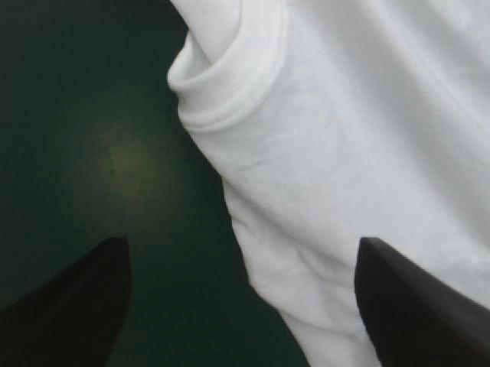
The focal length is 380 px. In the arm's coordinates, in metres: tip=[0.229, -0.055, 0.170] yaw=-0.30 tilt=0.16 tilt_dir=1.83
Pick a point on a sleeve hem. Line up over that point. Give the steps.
Sleeve hem: at (230, 99)
Going straight down, the gripper lands at: (256, 191)
Error right in the image ≈ -0.012 m
Error up in the image ≈ 0.046 m
Image right, in the arm's axes = (cos(yaw), sin(yaw)) = (cos(-0.30), sin(-0.30)) = (0.955, -0.296)
Image up, in the arm's axes = (-sin(yaw), cos(yaw)) = (0.296, 0.955)
Move = error right * image right + error up * image up = -0.012 * (0.955, -0.296) + 0.046 * (0.296, 0.955) = (0.002, 0.047) m
Target = tip + move = (0.229, -0.055) + (0.002, 0.047) = (0.231, -0.008) m
Distance to move = sqrt(0.002^2 + 0.047^2) = 0.047 m
Lined up before the move (within 0.02 m)? 0.047 >= 0.02, so no
